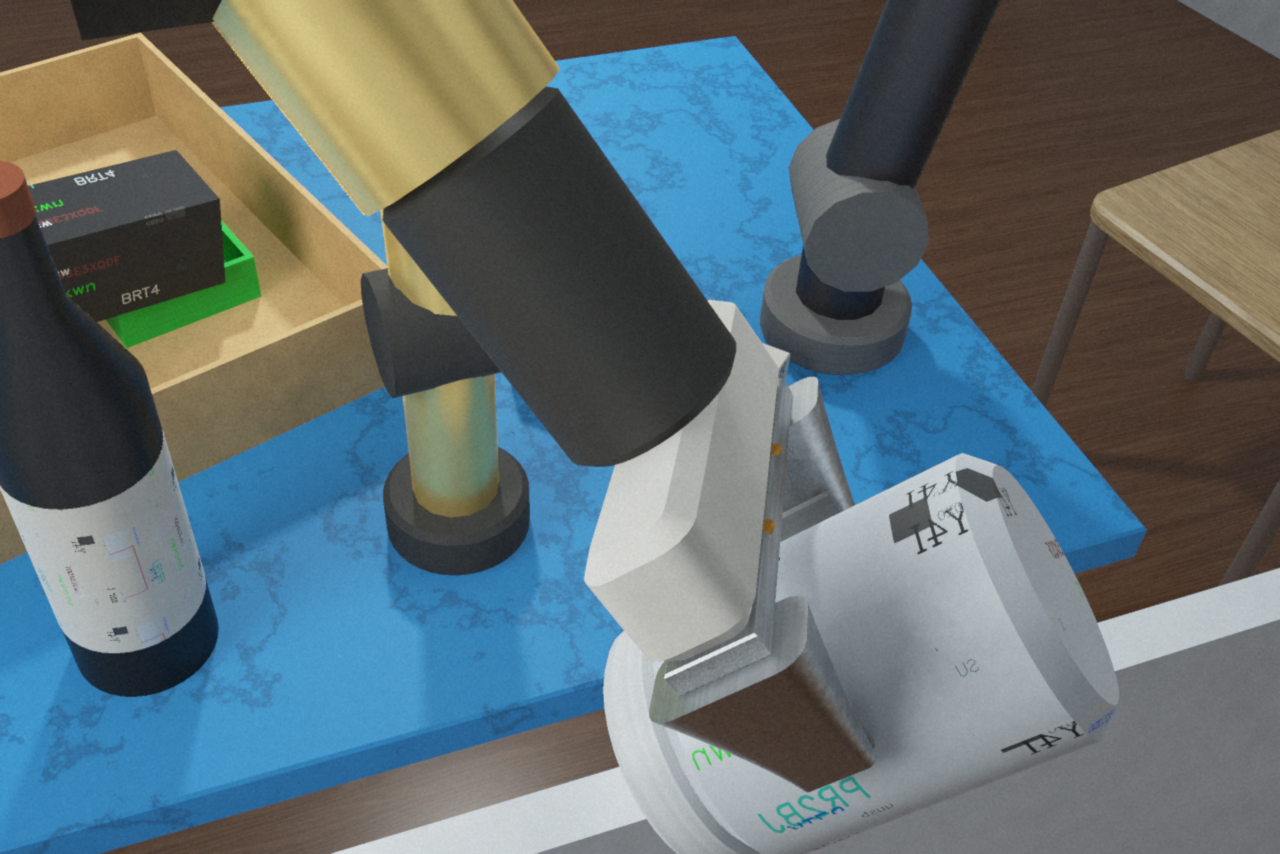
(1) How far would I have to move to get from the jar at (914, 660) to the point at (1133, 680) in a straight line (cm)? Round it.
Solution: 23
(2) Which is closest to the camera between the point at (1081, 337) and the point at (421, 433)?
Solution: point at (421, 433)
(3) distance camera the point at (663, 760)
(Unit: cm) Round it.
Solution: 31
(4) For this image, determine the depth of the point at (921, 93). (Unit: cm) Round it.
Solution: 78
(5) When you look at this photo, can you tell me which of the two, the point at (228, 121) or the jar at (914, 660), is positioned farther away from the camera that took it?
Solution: point at (228, 121)
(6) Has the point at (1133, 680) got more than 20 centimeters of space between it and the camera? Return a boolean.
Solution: true
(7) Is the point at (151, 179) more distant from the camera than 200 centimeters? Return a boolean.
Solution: false
